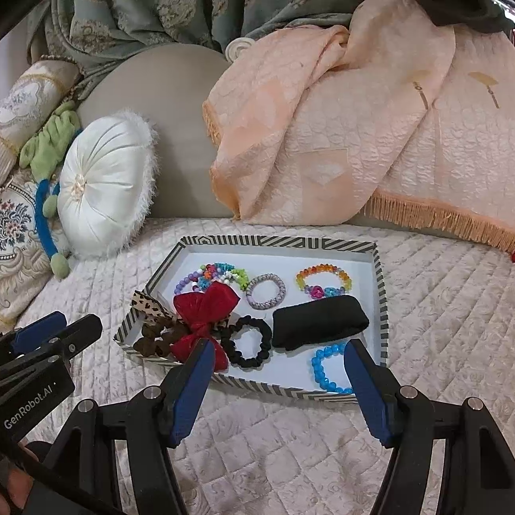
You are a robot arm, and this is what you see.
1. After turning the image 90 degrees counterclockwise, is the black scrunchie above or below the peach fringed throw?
Below.
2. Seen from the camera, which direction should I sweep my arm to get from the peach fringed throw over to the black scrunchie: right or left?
Left.
